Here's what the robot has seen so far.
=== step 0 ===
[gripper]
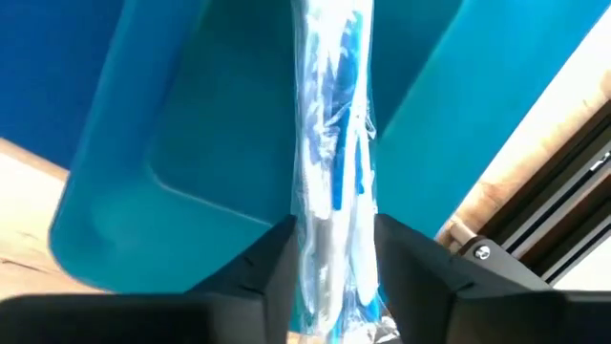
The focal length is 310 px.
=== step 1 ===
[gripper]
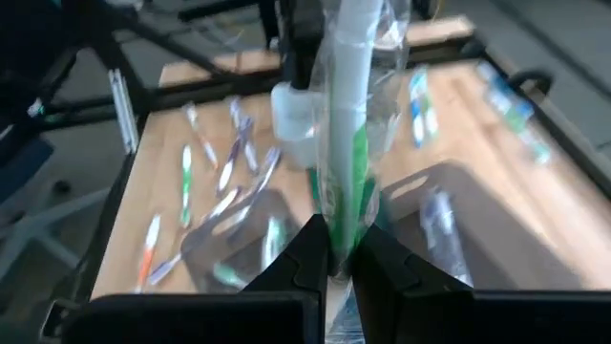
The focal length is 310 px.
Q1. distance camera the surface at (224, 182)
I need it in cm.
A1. 52.3

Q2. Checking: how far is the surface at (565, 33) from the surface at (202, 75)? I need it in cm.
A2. 262.9

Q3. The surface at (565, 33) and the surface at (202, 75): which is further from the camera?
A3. surface at (565, 33)

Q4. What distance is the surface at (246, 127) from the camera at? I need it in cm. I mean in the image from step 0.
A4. 15.8

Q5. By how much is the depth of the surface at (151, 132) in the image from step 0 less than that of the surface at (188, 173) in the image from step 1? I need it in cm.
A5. 39.5

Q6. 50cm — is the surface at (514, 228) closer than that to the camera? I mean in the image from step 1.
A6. yes

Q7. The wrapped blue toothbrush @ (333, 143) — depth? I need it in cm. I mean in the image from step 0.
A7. 9.4

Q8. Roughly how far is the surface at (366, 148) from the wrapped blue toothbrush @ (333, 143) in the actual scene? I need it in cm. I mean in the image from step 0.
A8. 1.2

